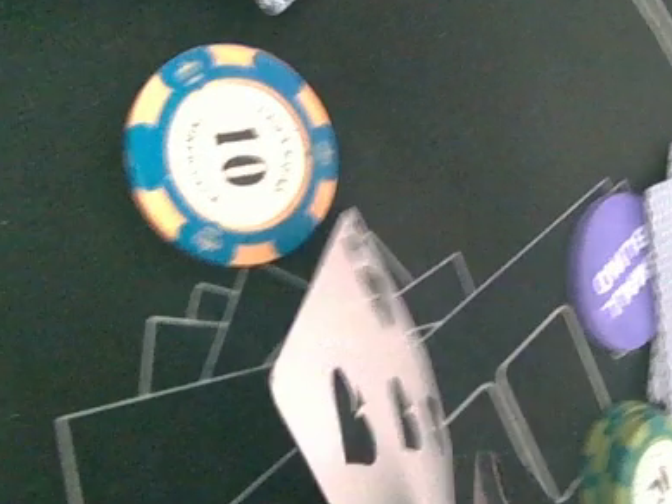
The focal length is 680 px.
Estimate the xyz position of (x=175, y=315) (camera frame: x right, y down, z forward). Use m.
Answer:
(-0.028, 0.011, 0.123)

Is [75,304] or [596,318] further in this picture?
[596,318]

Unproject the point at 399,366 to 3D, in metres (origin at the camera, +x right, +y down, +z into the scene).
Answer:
(0.011, 0.020, 0.118)

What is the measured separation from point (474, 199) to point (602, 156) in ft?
0.187

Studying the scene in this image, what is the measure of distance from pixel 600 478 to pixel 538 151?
0.299 feet

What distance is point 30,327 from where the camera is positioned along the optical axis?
0.110 meters

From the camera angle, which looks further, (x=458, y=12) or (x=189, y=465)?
(x=458, y=12)

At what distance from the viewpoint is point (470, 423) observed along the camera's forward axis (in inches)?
6.32

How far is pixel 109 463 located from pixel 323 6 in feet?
0.322

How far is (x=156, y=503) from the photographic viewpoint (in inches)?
4.71

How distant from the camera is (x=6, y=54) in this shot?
4.35 inches

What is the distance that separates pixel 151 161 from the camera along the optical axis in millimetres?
116

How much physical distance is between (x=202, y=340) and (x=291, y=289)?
2.0cm

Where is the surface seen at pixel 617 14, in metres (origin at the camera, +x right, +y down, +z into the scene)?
(0.088, -0.075, 0.204)

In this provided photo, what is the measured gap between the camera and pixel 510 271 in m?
0.171

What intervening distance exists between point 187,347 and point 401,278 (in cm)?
5.1

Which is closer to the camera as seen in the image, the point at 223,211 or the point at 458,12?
the point at 223,211

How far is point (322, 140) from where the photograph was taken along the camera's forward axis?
13.5 cm

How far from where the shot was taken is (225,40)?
13.1cm

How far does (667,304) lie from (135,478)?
0.165 m

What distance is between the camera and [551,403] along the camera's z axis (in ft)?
0.584
